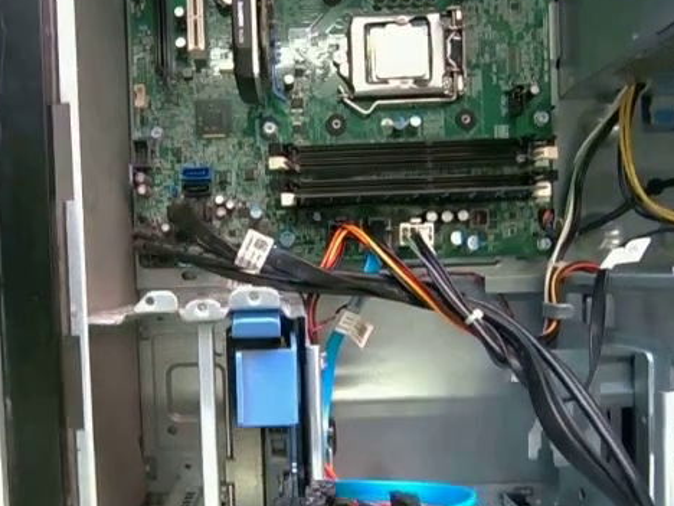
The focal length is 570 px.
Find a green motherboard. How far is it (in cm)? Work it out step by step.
Location: (284, 163)
Edges: (133, 102), (552, 102)
Size in pixels = 552 - 133 = 419 px
Actual size ≈ 24.2 cm
Distance from the camera = focal length · actual size / size in pixels = 570 · 24.2 / 419 = 32.9 cm
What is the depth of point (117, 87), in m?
0.31
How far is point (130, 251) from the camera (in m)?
0.33
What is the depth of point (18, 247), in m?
0.18
